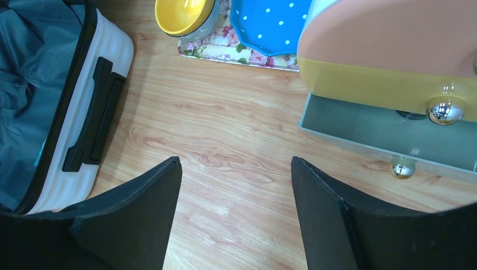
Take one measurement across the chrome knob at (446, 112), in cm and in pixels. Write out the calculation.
True size ≈ 2.1 cm
Edge pixels: (446, 96), (446, 125)
Size in pixels = 125 − 96 = 29 px
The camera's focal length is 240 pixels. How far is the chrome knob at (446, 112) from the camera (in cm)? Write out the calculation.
Depth = focal length × true size / size in pixels = 240 × 2.1 / 29 = 17.4 cm
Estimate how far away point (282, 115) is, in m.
0.369
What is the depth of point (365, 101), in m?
0.227
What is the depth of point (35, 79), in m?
0.607
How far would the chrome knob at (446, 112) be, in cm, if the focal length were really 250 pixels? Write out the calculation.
Depth = focal length × true size / size in pixels = 250 × 2.1 / 29 = 18.1 cm
